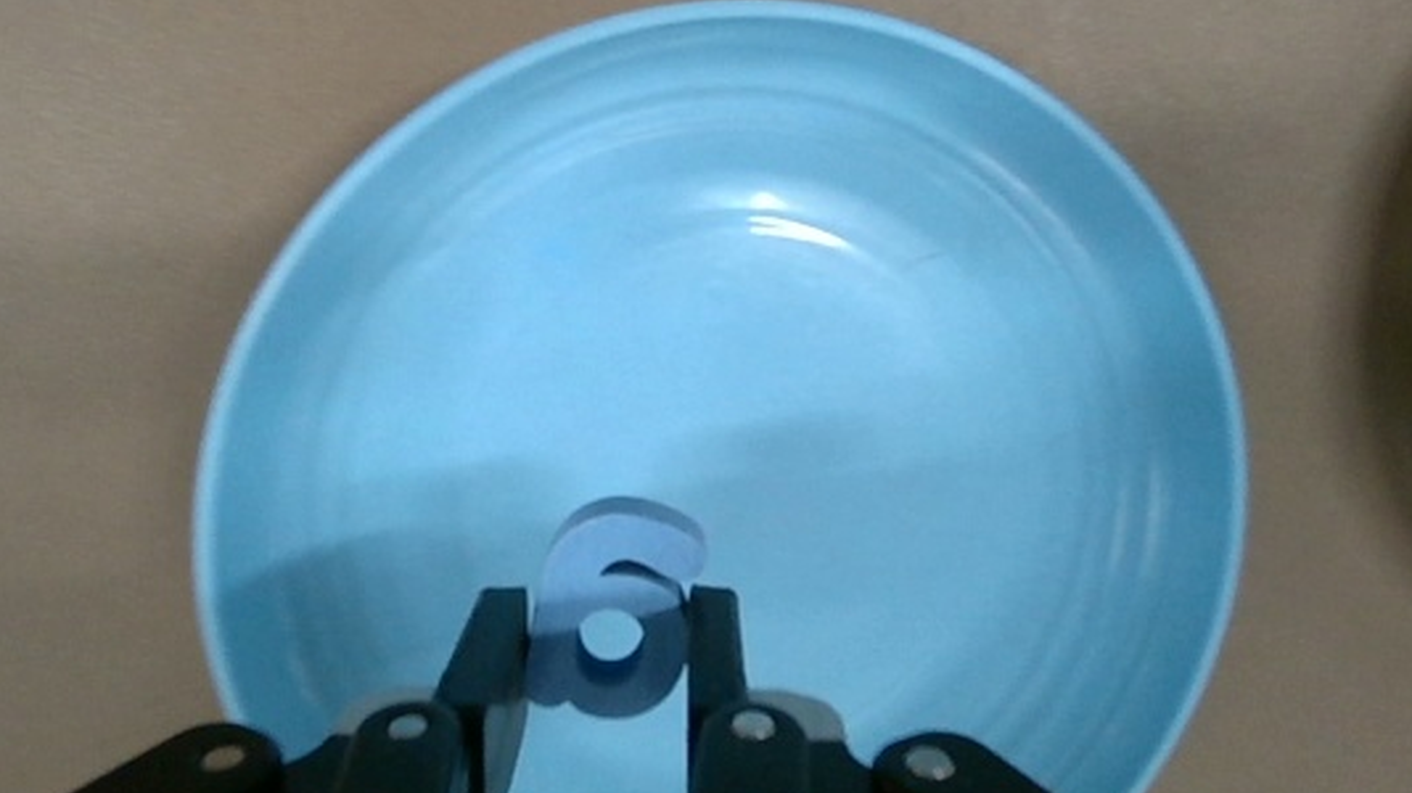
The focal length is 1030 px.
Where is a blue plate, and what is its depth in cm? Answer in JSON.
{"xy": [786, 273], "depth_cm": 20.5}
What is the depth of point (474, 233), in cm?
19.3
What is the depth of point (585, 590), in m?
0.145
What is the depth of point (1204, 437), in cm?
19.9
